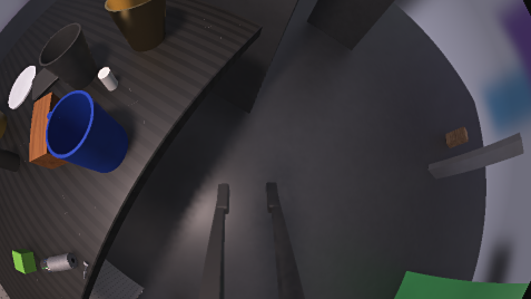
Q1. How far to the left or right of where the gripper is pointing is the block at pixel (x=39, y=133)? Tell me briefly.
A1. Best guess: 25.9cm left.

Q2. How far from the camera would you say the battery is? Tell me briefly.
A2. 12.7cm or so.

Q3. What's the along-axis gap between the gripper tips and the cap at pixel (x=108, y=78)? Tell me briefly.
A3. Something like 14.2cm.

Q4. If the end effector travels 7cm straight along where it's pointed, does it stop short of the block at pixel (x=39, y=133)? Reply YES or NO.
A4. NO.

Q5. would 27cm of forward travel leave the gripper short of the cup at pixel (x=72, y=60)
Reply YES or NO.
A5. NO.

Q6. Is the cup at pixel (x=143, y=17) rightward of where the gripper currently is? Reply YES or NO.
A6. NO.

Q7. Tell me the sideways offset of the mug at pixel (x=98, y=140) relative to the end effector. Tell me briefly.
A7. Estimate: 13.6cm left.

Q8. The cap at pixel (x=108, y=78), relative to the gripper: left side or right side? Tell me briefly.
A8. I'm going with left.

